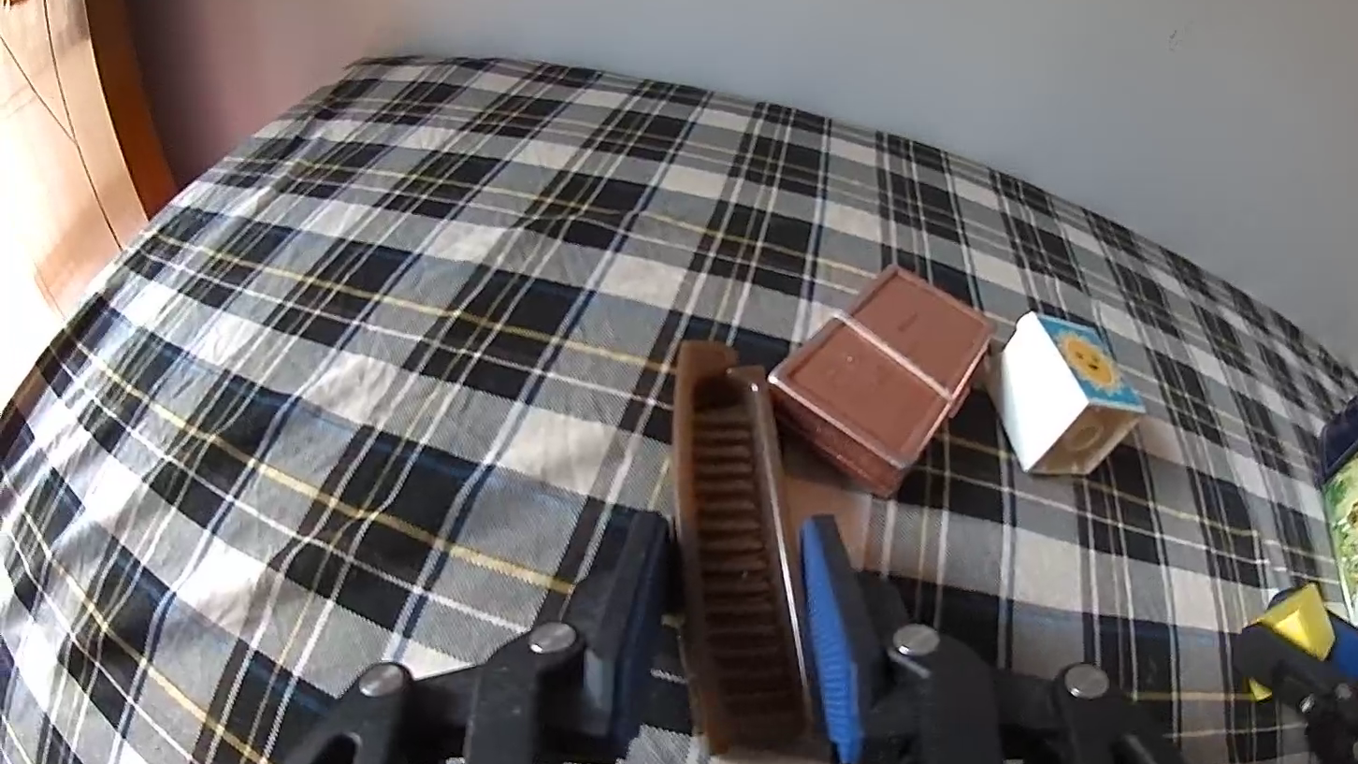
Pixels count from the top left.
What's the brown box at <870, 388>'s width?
Around 1.6 inches across.

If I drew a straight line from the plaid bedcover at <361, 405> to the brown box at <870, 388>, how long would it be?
My estimate is 5.5 inches.

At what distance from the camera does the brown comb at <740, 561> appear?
It's 4.7 inches away.

